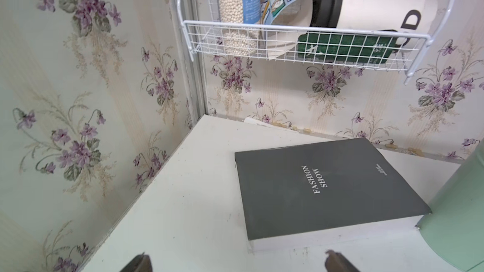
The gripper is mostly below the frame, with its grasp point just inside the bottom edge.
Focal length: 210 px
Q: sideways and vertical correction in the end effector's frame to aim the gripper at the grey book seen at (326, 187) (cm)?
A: It's 14.2 cm right and 12.5 cm down in the gripper's frame.
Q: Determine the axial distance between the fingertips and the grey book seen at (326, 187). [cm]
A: That'd be 21.3 cm.
